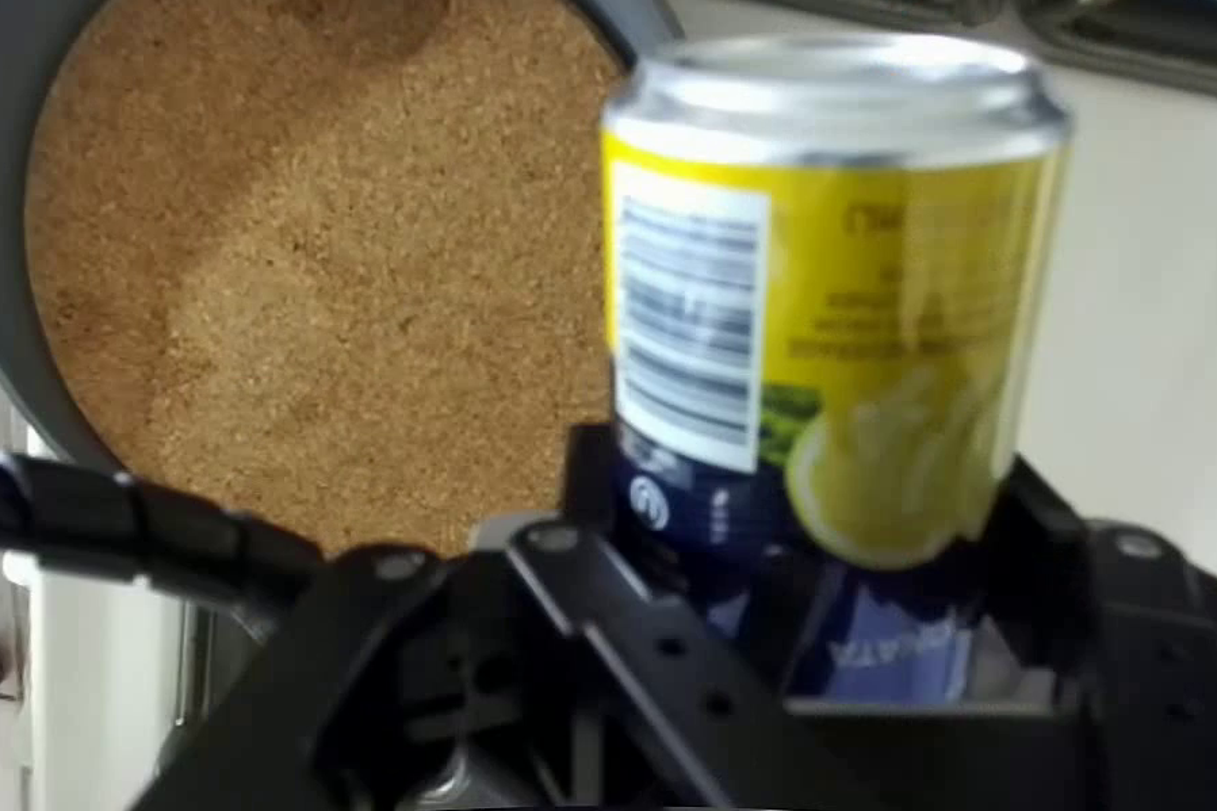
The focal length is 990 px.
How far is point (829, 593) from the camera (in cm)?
12.5
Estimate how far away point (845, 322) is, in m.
0.11
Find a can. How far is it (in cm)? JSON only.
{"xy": [835, 161], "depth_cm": 10.2}
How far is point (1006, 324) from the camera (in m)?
0.12
